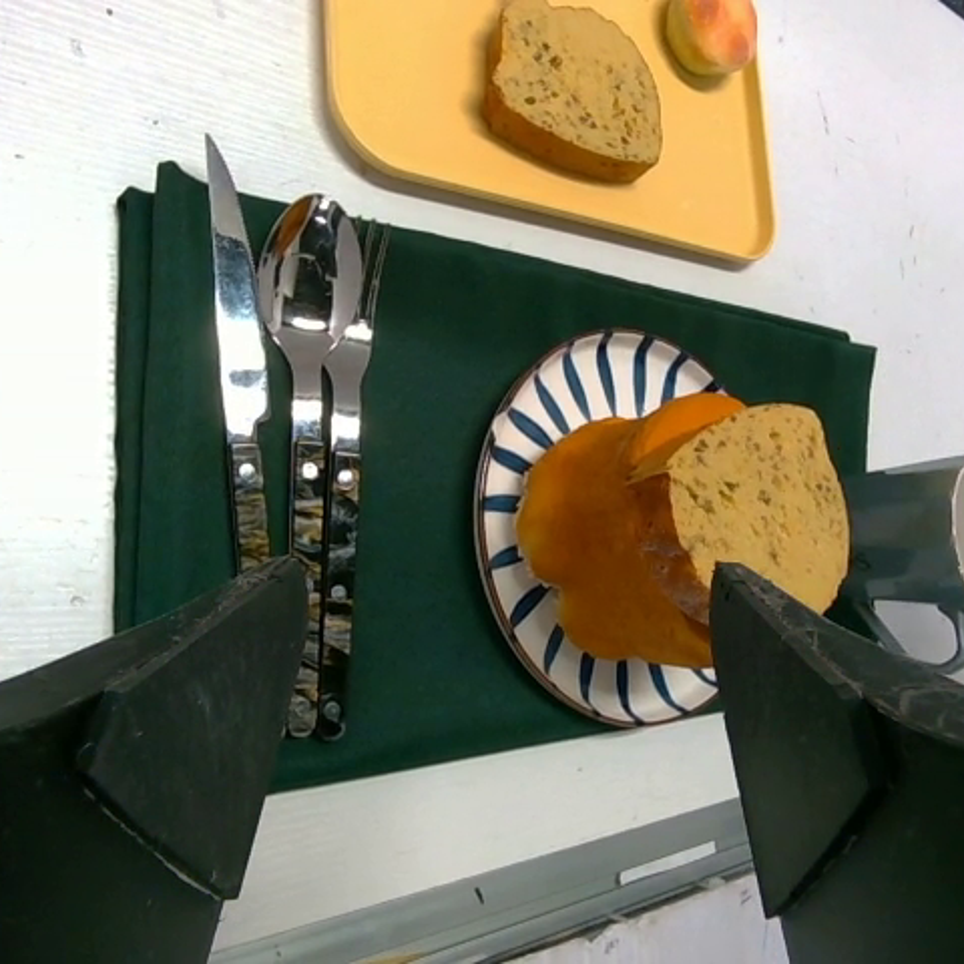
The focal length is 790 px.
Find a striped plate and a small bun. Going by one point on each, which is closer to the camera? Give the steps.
Striped plate: pixel (609, 372), depth ≈ 41.5 cm
Small bun: pixel (711, 35), depth ≈ 47.5 cm
Compare the depths: 41.5 < 47.5
Closer: striped plate
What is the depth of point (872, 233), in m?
0.619
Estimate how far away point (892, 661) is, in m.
0.096
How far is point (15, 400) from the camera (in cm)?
27.3
